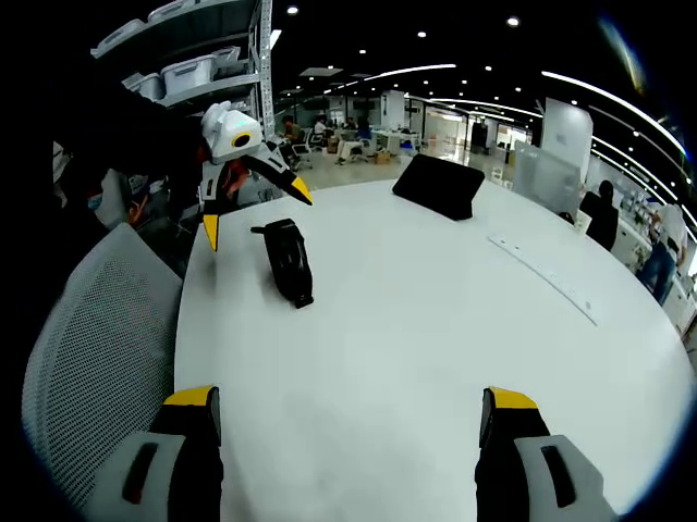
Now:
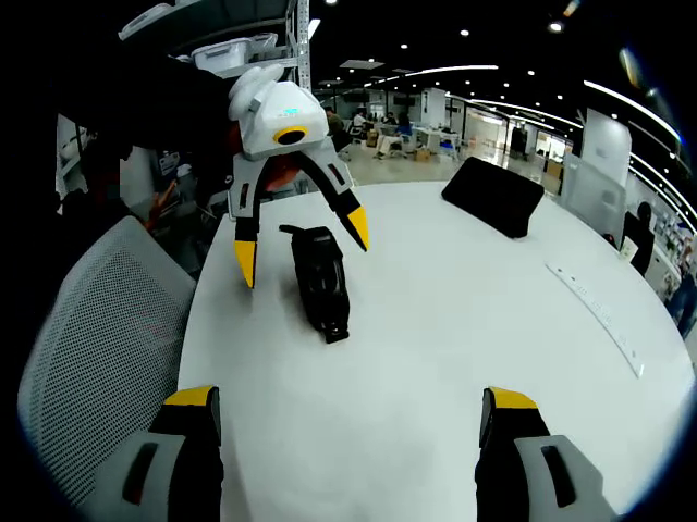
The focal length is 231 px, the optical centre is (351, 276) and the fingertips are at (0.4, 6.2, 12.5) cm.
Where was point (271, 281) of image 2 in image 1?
[250, 273]
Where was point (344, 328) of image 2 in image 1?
[310, 296]
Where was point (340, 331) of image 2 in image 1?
[306, 297]
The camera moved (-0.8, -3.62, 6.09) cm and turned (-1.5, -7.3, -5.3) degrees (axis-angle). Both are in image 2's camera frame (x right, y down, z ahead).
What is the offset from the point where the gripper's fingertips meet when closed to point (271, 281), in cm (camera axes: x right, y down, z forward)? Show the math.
Match in image 1: (250, 273)
Lens distortion: too large to triangulate
Depth by eye ≈ 30.5 cm
Right of the camera ≈ -11.0 cm
Down from the camera ≈ 0.7 cm
From the fingertips = (right, down, depth) - fingertips = (-11.0, 0.7, 30.5) - (0.4, 6.2, 12.5) = (-11.4, -5.5, 18.0) cm
Between the fingers? no
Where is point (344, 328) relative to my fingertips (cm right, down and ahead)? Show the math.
Match in image 1: (310, 296)
Lens distortion: small
With the camera's turn undone = (310, 296) rotated by (1.5, 7.3, 5.3) degrees = (338, 287)
Shift in y = 287 - 328 = -41 px
Pixels from centre = 287 - 276 = 11 px
Depth = (focal length · move down - pixels from centre · move ahead) / shift = (231 · (-3.62) - 11 · 6.09) / (-41) = (-836.22 - 66.99) / (-41) = -903.21 / (-41) = 22.0 cm
Right of the camera ≈ -0.7 cm
Down from the camera ≈ 5.1 cm
From the fingertips = (right, down, depth) - fingertips = (-0.7, 5.1, 22.0) - (0.4, 6.2, 12.5) = (-1.1, -1.1, 9.5) cm
Between the fingers? no
